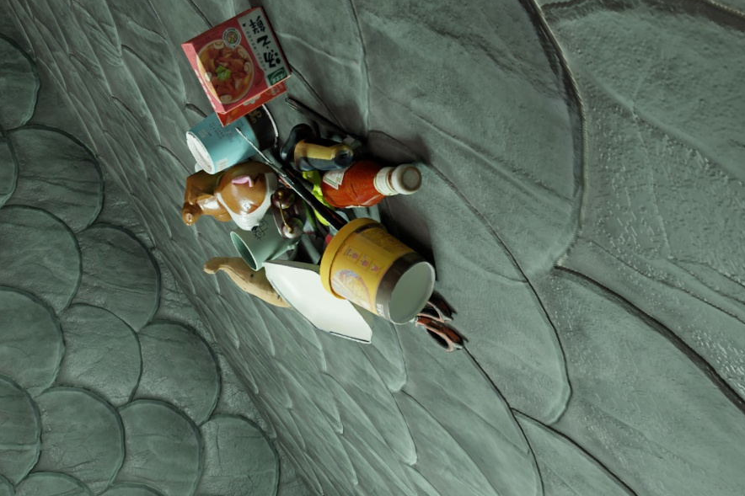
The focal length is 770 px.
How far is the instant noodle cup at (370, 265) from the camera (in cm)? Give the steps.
Edge pixels: (329, 243), (427, 303)
Physical span across the view: about 15.2 cm
Apparent span = sqrt((427 - 329)^2 + (303 - 243)^2) = 115 px
Depth = focal length * physical span / apparent span = 770 * 15.2 / 115 = 101.8 cm
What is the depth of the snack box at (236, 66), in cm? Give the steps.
Edge pixels: (219, 23), (261, 105)
Physical span across the view: about 12.4 cm
Apparent span = sqrt((261 - 219)^2 + (105 - 23)^2) = 92 px
Depth = focal length * physical span / apparent span = 770 * 12.4 / 92 = 103.8 cm
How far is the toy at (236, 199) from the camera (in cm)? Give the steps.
Edge pixels: (185, 186), (279, 186)
Physical span across the view: about 15.7 cm
Apparent span = 279 - 185 = 94 px
Depth = focal length * physical span / apparent span = 770 * 15.7 / 94 = 128.6 cm
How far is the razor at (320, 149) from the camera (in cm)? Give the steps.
Edge pixels: (286, 139), (348, 167)
Physical span across the view: about 9.0 cm
Apparent span = sqrt((348 - 286)^2 + (167 - 139)^2) = 68 px
Depth = focal length * physical span / apparent span = 770 * 9.0 / 68 = 101.9 cm
